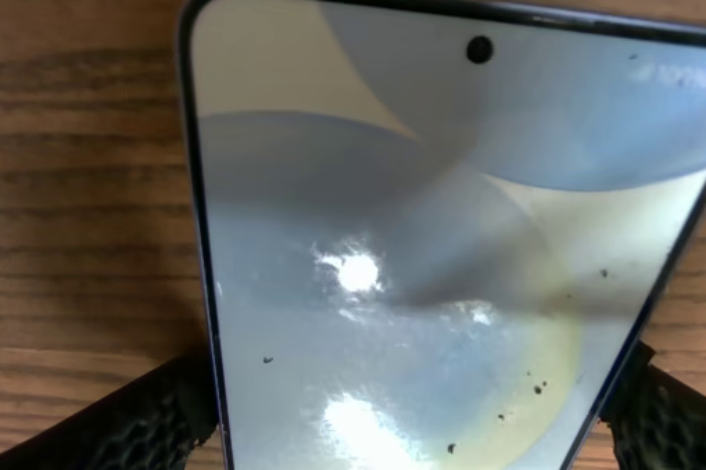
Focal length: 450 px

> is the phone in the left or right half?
right
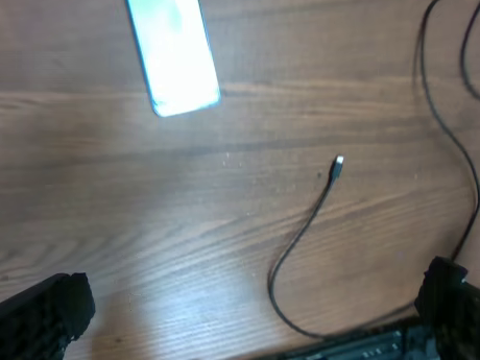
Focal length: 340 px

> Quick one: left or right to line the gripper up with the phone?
left
